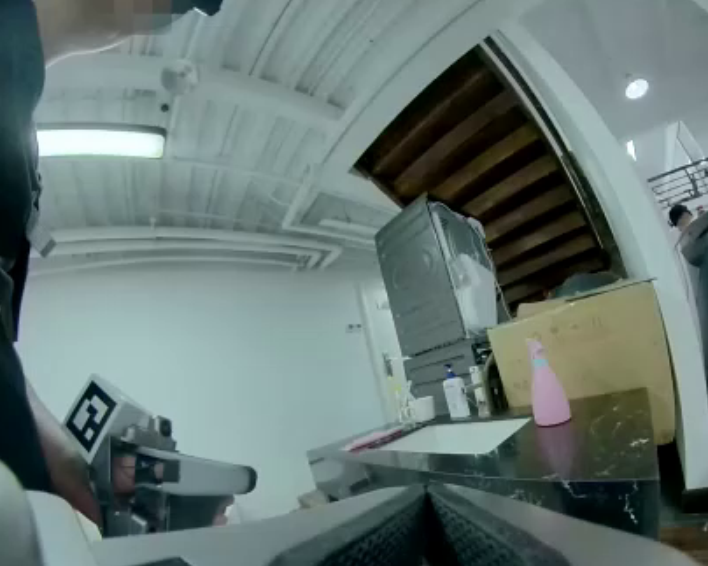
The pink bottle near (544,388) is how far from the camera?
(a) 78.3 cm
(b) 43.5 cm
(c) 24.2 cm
b

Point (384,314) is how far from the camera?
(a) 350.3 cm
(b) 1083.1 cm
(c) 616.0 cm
a

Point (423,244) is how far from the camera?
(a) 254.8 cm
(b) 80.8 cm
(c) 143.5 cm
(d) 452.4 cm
c

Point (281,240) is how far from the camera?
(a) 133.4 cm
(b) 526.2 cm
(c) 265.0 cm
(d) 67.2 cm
c

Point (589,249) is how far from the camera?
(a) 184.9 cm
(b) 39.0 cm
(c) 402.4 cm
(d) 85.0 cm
a

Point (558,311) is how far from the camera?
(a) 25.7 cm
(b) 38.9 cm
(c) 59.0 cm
c

